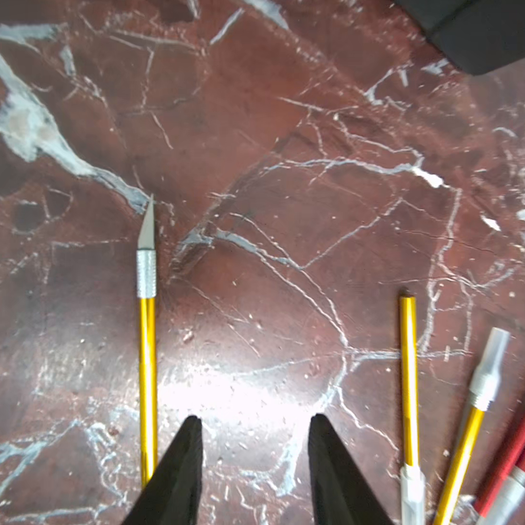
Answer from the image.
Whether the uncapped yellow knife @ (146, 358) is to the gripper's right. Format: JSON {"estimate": false}
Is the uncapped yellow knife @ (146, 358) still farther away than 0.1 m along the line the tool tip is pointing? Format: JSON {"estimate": false}
